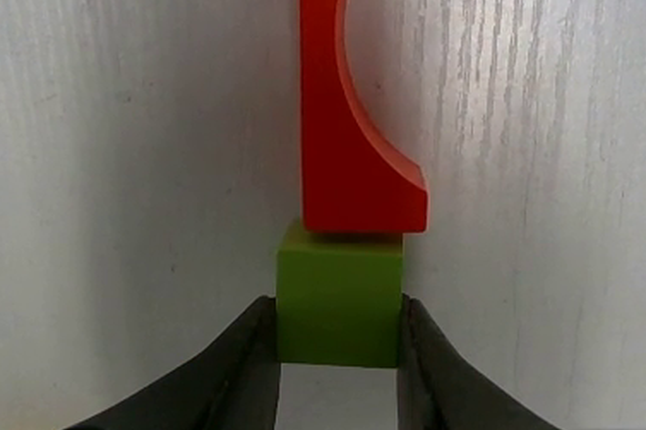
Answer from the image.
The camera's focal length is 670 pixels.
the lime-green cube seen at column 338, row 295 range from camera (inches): 5
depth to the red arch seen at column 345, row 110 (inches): 5
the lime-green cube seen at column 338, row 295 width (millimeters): 24
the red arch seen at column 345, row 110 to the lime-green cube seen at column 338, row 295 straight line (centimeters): 4
